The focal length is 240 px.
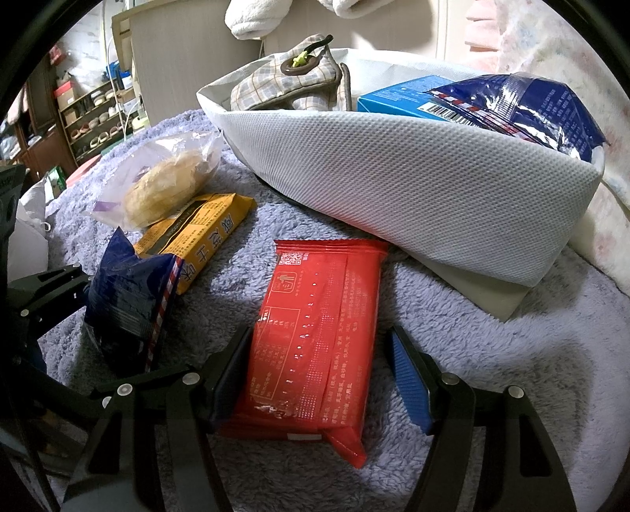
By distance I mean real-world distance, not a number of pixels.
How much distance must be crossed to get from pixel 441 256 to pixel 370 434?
3.12 inches

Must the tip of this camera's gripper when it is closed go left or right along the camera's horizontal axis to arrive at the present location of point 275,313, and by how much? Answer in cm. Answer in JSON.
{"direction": "left", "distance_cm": 2.2}

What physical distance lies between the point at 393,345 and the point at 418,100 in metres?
0.110

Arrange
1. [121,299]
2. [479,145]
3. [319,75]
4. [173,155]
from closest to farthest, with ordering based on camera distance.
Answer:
[479,145] → [121,299] → [319,75] → [173,155]

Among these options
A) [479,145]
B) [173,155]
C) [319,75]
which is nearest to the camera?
[479,145]

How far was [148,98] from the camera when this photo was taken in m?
0.378

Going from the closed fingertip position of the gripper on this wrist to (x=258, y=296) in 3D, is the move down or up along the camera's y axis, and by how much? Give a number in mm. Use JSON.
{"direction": "up", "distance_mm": 22}

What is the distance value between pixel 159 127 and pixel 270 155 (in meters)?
0.426

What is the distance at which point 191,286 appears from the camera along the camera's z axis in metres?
0.131

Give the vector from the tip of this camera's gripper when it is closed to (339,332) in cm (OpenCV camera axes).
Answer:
(0.6, -1.0, -3.2)

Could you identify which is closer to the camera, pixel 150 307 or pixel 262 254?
pixel 150 307

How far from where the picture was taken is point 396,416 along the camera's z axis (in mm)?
84

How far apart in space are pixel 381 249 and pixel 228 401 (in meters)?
0.101

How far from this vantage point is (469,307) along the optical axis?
112 millimetres

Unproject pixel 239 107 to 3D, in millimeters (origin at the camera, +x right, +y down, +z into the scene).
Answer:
(-49, -96, 115)

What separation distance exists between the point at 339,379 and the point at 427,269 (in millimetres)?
79

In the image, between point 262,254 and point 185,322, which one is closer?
point 185,322

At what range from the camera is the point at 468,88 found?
72 millimetres

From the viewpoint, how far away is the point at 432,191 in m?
0.070

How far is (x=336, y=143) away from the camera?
75 mm

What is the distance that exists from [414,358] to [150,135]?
0.531 metres

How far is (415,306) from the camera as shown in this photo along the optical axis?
0.116 meters

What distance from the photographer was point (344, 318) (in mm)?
101

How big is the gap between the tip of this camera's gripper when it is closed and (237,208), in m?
0.102

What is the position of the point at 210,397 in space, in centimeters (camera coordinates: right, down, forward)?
(-3.6, 4.2, 6.5)

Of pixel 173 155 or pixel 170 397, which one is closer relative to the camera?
pixel 170 397

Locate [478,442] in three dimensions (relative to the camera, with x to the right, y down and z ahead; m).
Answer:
(0.070, 0.077, 0.070)
